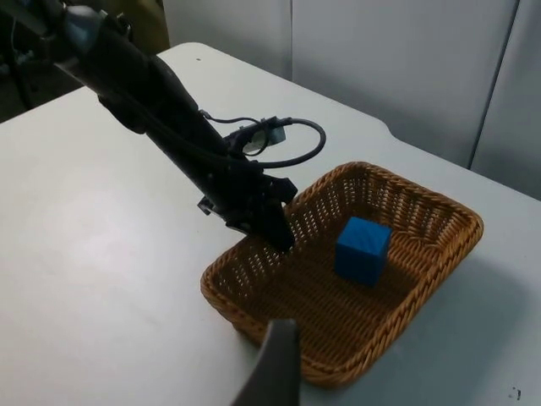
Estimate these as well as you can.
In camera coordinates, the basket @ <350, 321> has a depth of 57 centimeters.
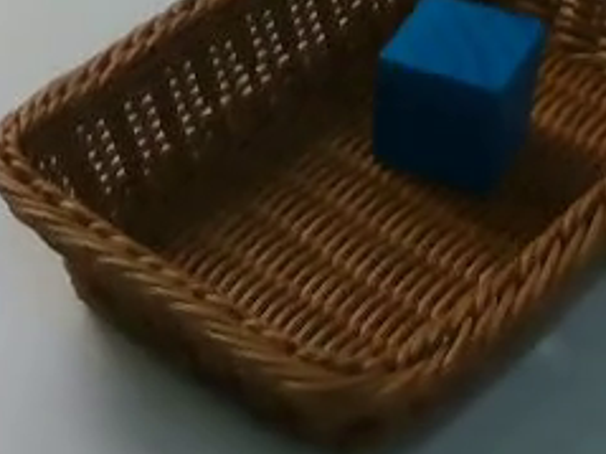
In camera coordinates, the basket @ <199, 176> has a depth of 63 centimeters.
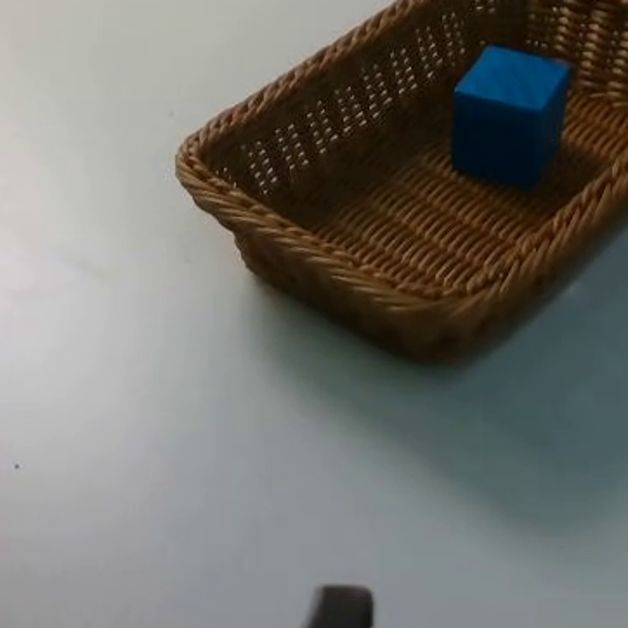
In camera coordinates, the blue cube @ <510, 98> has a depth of 57 centimeters.
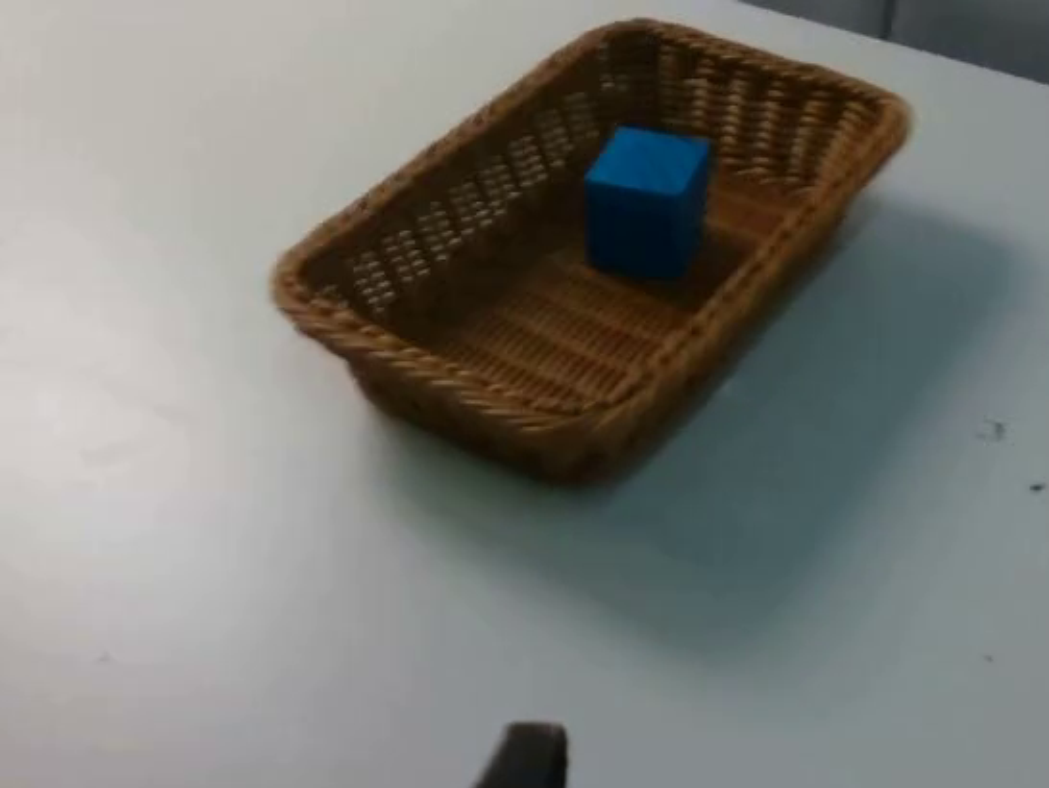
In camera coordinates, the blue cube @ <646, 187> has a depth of 57 centimeters.
